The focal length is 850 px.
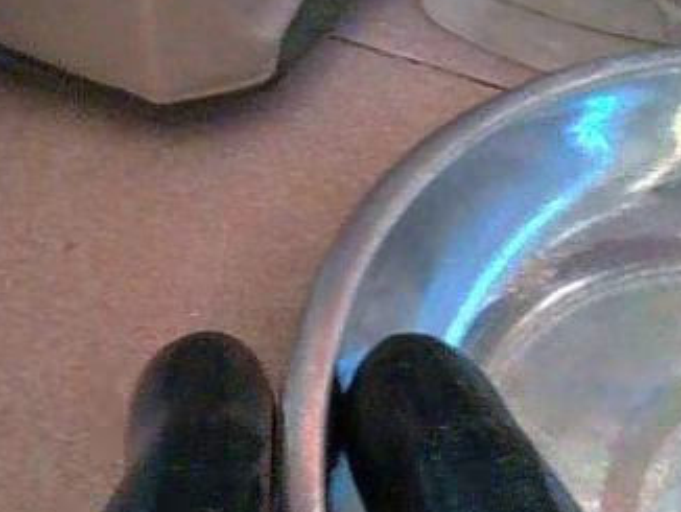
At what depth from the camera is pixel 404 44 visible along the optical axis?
0.199 metres

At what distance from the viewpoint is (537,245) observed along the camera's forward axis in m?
0.153

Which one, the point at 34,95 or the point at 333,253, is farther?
the point at 34,95

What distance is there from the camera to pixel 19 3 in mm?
147

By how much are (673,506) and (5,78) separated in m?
0.151

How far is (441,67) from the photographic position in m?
0.195

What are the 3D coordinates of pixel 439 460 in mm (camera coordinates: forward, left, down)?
(75, -9, 18)

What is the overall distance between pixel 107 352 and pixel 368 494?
0.061 m

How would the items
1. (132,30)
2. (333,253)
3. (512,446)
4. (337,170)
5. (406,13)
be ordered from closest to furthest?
(512,446) < (333,253) < (132,30) < (337,170) < (406,13)

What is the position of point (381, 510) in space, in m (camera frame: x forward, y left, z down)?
(0.084, -0.004, 0.026)

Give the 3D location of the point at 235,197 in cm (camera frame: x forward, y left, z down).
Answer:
(15.9, 2.0, -1.1)

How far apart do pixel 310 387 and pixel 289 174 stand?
0.246 feet

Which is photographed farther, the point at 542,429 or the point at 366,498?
the point at 542,429

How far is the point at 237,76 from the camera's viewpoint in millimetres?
150

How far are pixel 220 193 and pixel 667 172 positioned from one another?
3.28 inches

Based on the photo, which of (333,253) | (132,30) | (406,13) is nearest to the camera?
(333,253)

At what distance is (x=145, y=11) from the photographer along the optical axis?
141mm

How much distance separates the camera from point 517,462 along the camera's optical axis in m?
0.073

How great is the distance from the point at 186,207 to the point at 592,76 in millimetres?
75

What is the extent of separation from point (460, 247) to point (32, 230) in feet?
0.249

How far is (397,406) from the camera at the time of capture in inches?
3.39

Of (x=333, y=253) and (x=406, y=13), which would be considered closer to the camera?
(x=333, y=253)

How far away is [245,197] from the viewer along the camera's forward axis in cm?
15.9
